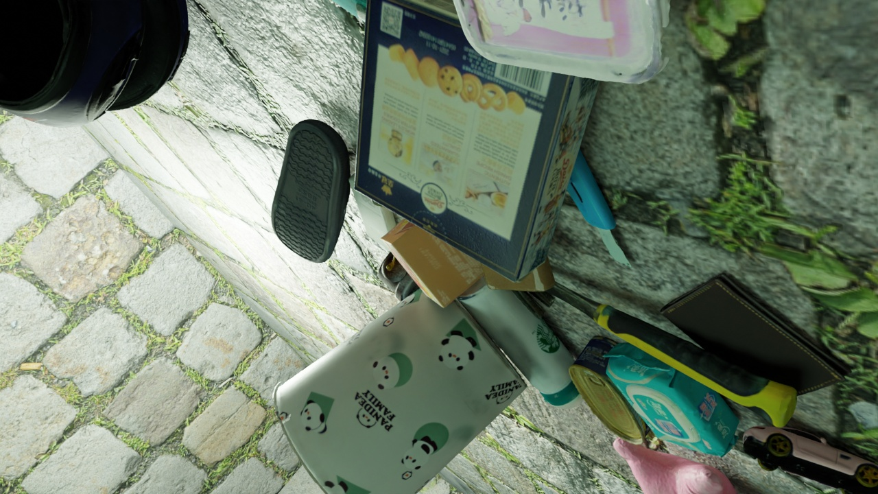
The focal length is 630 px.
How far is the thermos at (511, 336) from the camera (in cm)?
78.6
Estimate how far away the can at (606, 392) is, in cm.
74.3
